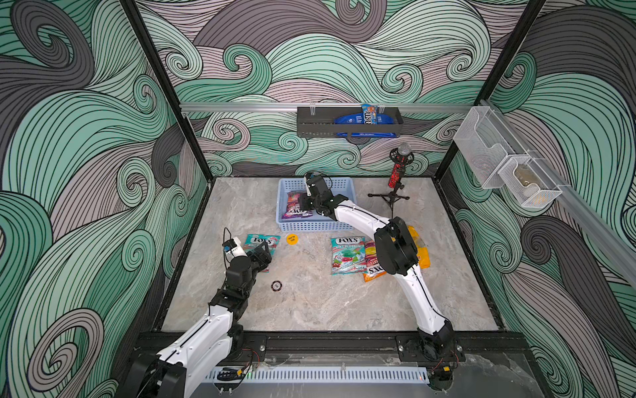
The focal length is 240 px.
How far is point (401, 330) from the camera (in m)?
0.80
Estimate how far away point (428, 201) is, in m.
1.15
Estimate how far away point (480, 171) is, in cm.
85.3
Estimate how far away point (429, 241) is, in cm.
99.9
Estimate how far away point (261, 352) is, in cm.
74.0
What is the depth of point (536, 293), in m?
0.73
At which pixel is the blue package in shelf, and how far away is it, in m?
(354, 118), 0.944 m
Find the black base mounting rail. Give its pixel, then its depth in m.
(502, 351), 0.748 m
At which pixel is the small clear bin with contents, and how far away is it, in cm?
(522, 176), 68.9 cm
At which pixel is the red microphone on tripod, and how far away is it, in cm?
(400, 157), 97.7 cm
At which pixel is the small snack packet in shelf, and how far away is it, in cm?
(370, 111), 92.8 cm
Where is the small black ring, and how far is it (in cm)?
(276, 286), 87.5 cm
